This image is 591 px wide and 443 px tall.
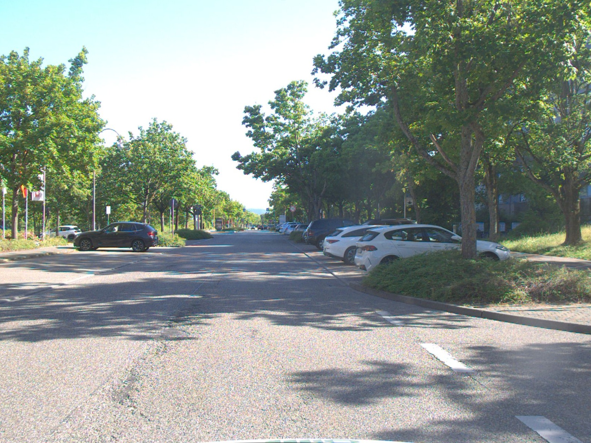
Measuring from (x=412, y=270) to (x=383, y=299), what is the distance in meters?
1.14

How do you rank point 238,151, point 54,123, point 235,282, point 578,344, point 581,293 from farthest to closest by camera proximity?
point 238,151 → point 54,123 → point 235,282 → point 581,293 → point 578,344

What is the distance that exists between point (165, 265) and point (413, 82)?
12739 mm

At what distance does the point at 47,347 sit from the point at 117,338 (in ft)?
3.11

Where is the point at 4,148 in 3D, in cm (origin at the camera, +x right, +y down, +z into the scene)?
(-1424, -341, 2888)

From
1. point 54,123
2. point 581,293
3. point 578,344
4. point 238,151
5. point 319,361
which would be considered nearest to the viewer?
point 319,361

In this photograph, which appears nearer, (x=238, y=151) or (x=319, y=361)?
(x=319, y=361)

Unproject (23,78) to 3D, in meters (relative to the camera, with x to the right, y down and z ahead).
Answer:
(-12.83, -6.42, 27.80)

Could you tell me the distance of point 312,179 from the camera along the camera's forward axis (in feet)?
173

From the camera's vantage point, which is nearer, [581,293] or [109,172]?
[581,293]

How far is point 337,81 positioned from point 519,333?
27.2 ft

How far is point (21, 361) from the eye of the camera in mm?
6674

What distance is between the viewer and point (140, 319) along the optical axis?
9625 mm

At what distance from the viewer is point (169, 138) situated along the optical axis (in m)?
60.1

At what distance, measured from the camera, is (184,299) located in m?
12.2

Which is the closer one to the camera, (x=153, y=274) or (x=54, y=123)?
(x=153, y=274)

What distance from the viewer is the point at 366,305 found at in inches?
464

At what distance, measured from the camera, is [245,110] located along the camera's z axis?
48.5 m

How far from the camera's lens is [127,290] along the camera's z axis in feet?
45.6

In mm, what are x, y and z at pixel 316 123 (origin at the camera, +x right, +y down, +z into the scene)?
(1954, -8703, 55479)

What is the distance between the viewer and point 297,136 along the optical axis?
164 ft

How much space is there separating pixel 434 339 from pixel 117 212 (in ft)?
187

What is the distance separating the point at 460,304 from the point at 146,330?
236 inches
